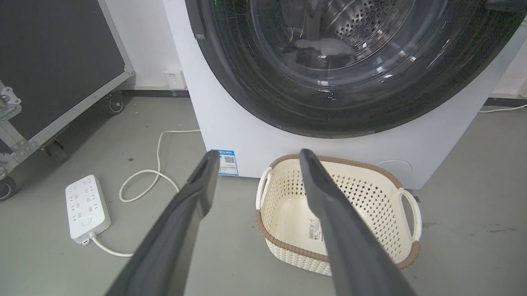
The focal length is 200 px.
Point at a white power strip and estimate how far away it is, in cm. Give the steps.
Location: (88, 217)
Opposite edges: (68, 215), (105, 205)
Apparent span = √((105 − 68)² + (215 − 205)²) = 38 px
Physical span ≈ 11.4 cm
Distance from the camera = focal length × physical span / apparent span = 200 × 11.4 / 38 = 60.0 cm
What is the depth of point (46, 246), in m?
0.531
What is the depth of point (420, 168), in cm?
50.8
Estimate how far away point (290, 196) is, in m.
0.589
